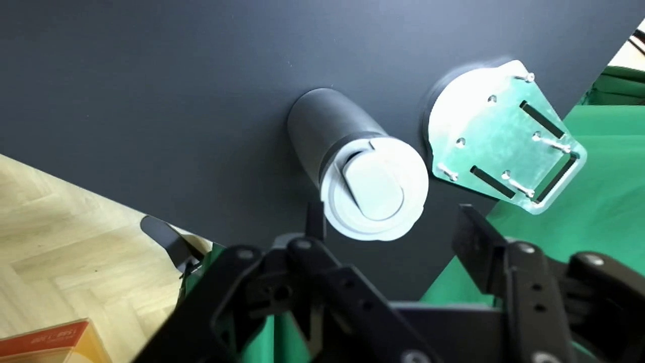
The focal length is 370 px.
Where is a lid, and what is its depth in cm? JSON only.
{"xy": [375, 177], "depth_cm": 27.3}
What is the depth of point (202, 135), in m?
0.476
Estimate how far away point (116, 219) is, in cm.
125.1
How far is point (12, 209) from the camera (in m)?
1.178
